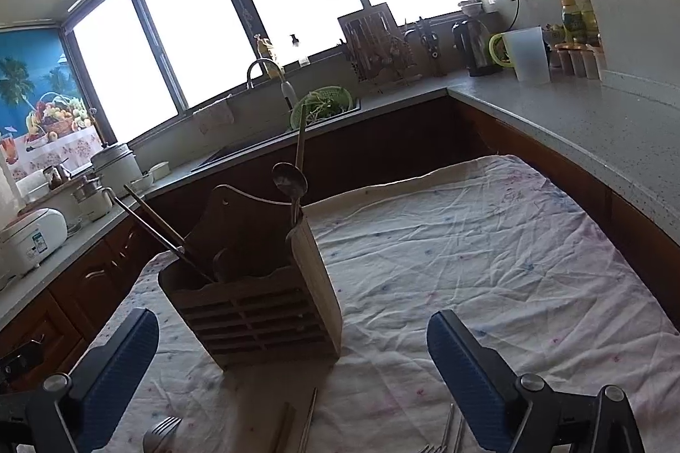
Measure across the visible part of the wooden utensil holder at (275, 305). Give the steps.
Actual size ≈ 18.7 cm
Edges: (210, 193), (275, 360)
Size in pixels = √((275 − 210)² + (360 − 193)²) = 179 px
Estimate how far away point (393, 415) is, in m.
0.234
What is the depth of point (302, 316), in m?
0.305
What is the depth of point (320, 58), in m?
1.792
